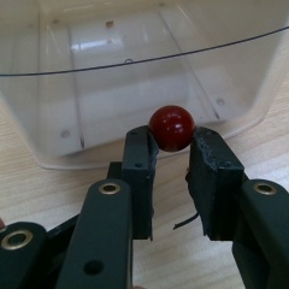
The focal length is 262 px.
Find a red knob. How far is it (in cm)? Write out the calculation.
Pixel: (172, 127)
Opposite edges: (162, 107), (183, 149)
Span in the image = sqrt((183 - 162)^2 + (149 - 107)^2) = 47 px
True span: about 2.0 cm
Depth = focal length * true span / span in the image = 262 * 2.0 / 47 = 11.1 cm
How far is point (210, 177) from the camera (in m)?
0.080
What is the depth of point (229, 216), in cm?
8.0
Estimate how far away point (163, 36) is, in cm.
23.6
